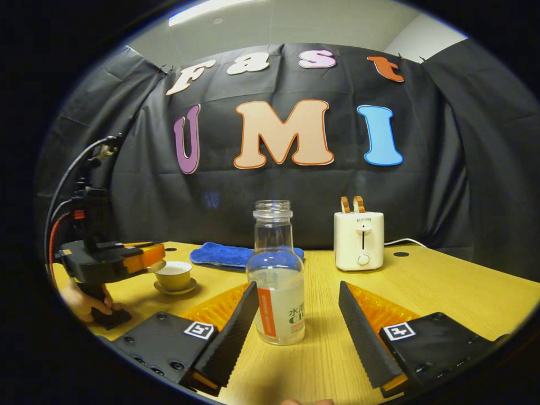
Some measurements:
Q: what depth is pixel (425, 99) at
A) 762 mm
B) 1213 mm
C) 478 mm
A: C
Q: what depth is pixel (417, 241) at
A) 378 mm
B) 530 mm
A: B
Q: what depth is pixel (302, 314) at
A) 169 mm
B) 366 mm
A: A
